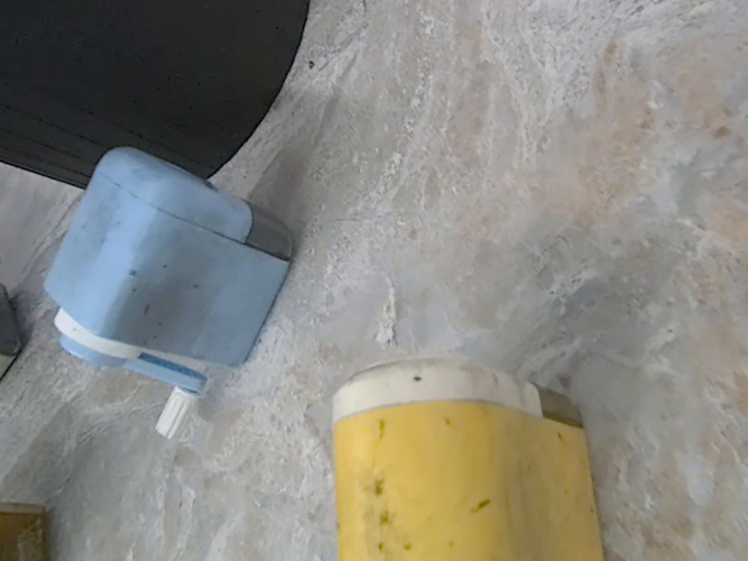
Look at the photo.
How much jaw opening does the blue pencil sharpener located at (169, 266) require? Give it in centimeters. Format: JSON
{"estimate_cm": 8.5}
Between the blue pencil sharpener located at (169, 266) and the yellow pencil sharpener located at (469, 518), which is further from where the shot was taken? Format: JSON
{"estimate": "blue pencil sharpener"}
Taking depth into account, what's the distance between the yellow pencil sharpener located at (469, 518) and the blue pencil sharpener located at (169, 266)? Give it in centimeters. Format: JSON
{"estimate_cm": 16.4}
